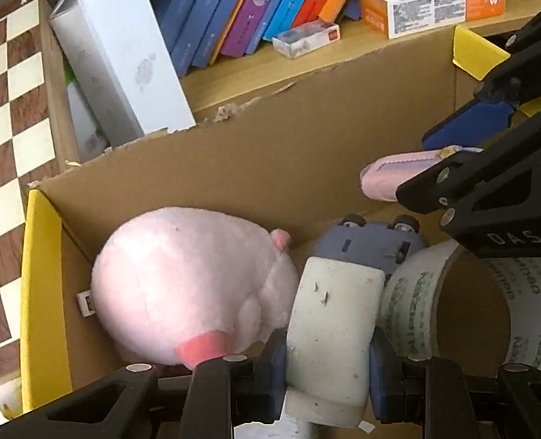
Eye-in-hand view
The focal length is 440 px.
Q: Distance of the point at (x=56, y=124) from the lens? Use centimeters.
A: 26.5 cm
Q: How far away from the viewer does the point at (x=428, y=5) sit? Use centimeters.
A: 35.1 cm
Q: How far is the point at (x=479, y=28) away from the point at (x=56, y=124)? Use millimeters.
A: 380 mm
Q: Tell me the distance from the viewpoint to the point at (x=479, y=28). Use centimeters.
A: 37.0 cm
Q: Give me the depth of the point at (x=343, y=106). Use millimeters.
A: 220 mm
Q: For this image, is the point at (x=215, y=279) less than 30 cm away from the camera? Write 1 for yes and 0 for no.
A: 1
